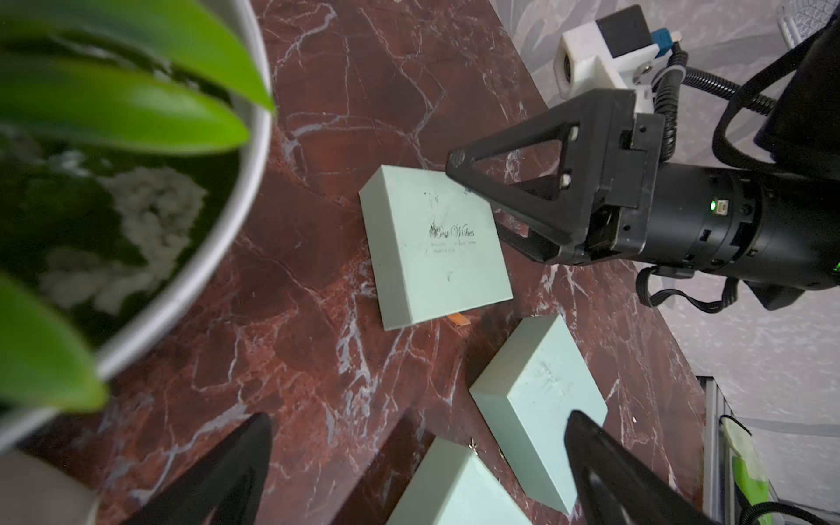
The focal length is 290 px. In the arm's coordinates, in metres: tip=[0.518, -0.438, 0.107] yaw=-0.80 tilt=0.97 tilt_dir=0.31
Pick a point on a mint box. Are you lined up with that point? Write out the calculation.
Mint box: pixel (453, 493)
Going straight down, the gripper lands at: (332, 409)
Offset right in the image ≈ 0.056 m
Offset up in the image ≈ -0.038 m
Image right, in the arm's axes = (cos(yaw), sin(yaw)) = (cos(-0.80), sin(-0.80)) = (0.697, -0.717)
Image up, in the arm's axes = (-sin(yaw), cos(yaw)) = (0.717, 0.697)
Move = offset right × image right + offset up × image up = 0.056 × (0.697, -0.717) + (-0.038) × (0.717, 0.697) = (0.012, -0.067) m
New position = tip + move = (0.518, -0.438) + (0.012, -0.067) = (0.530, -0.505) m
Length of the move = √(0.012² + (-0.067)²) = 0.068 m
Lined up (within 0.02 m)? 0.068 ≥ 0.02, so no
